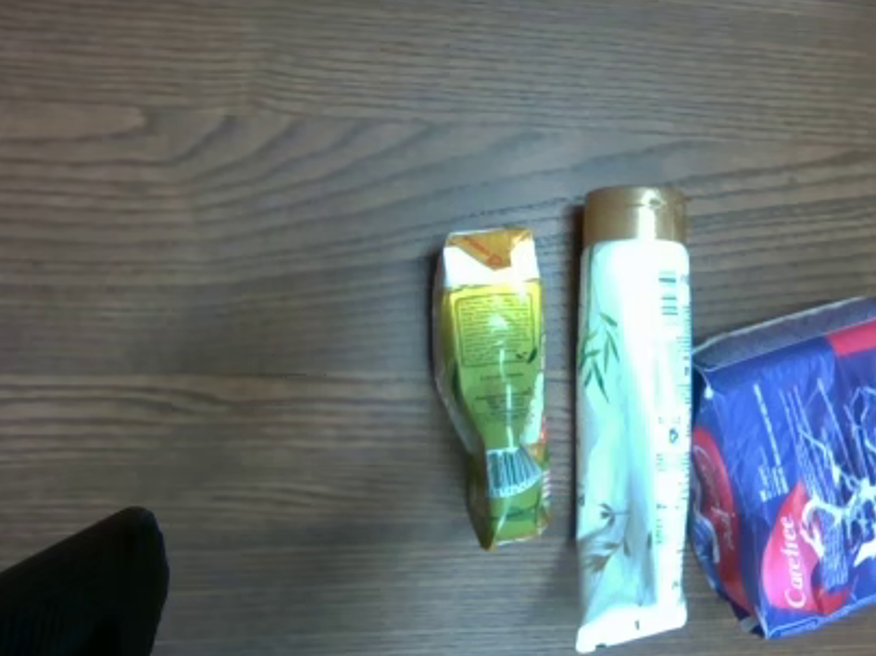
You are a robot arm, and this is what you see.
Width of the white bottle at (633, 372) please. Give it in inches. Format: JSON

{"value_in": 2.0}

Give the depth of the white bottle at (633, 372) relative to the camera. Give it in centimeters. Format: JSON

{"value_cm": 30.6}

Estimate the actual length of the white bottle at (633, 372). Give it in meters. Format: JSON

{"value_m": 0.195}

